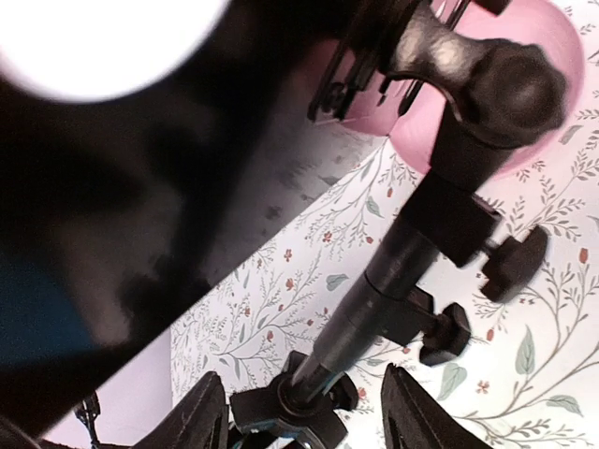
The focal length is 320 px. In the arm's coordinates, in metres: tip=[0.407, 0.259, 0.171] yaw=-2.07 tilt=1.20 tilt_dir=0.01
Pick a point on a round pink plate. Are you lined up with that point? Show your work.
Round pink plate: at (552, 48)
Spot straight below the gripper: (487, 364)
Gap right in the image: about 0.146 m
Gap up in the image: about 0.205 m
Image right, in the arm's axes = (cos(yaw), sin(yaw)) = (cos(-2.07), sin(-2.07)) = (-0.479, -0.878)
Image up, in the arm's axes = (-sin(yaw), cos(yaw)) = (0.878, -0.479)
Move = gap right * image right + gap up * image up = 0.146 * (-0.479, -0.878) + 0.205 * (0.878, -0.479) = (0.110, -0.226) m
Target = tip + move = (0.407, 0.259) + (0.110, -0.226) = (0.517, 0.033) m
Length of the move = sqrt(0.110^2 + (-0.226)^2) = 0.251 m
Lined up (within 0.02 m)? 0.251 >= 0.02, so no
